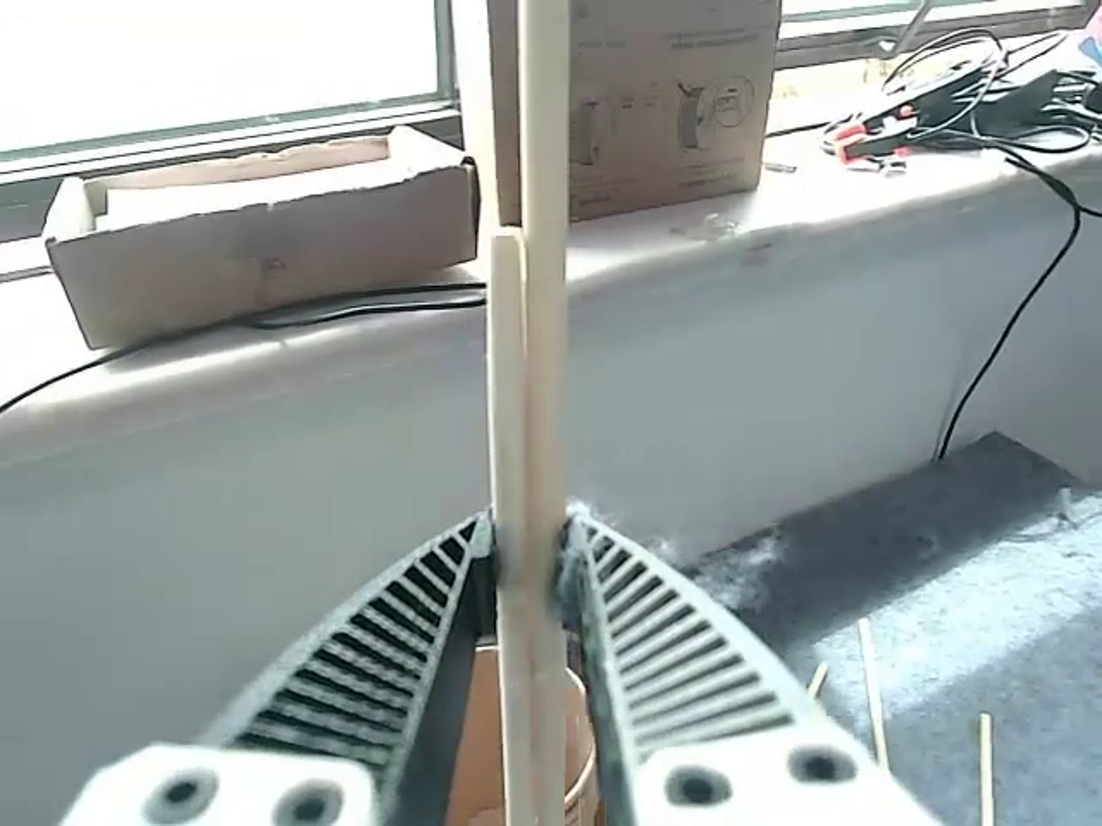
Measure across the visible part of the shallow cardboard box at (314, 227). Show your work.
Actual size ≈ 18.5 cm
Endpoints: (54, 268), (476, 203)
Size in pixels = √((476 - 54)² + (268 - 203)²) = 427 px
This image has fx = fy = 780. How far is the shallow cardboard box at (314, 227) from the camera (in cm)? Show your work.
Depth = focal length · actual size / size in pixels = 780 · 18.5 / 427 = 33.8 cm
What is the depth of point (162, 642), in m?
0.41
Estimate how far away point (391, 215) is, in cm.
37.3
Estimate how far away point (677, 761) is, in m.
0.08
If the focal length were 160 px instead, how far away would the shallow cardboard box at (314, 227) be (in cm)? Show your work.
Depth = focal length · actual size / size in pixels = 160 · 18.5 / 427 = 6.9 cm
